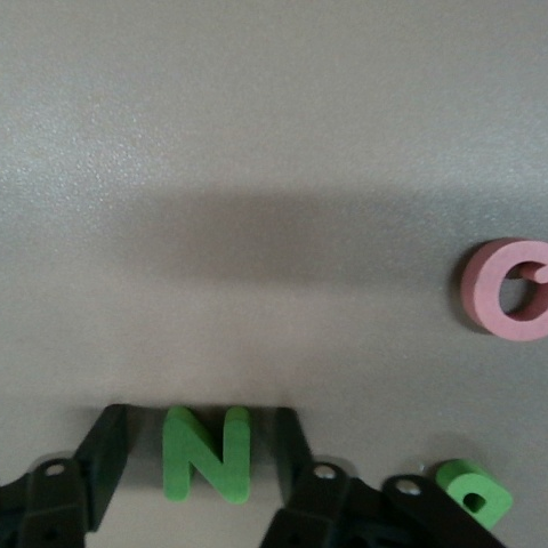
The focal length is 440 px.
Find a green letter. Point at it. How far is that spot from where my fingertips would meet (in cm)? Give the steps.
Where the fingertips would meet: at (198, 446), depth ≈ 16.4 cm
Green letter: at (188, 444), depth ≈ 14.8 cm
Forward = object depth − fingertip depth = 14.8 − 16.4 = -1.6 cm
Right of the fingertips ≈ -0.2 cm
Down from the fingertips ≈ -0.7 cm
Straight-line distance = √(forward² + right² + down²) = √((-1.6)² + (-0.2)² + (-0.7)²) = 1.8 cm
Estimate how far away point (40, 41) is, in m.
0.13
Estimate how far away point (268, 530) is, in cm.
8.6
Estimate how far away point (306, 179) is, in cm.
14.0
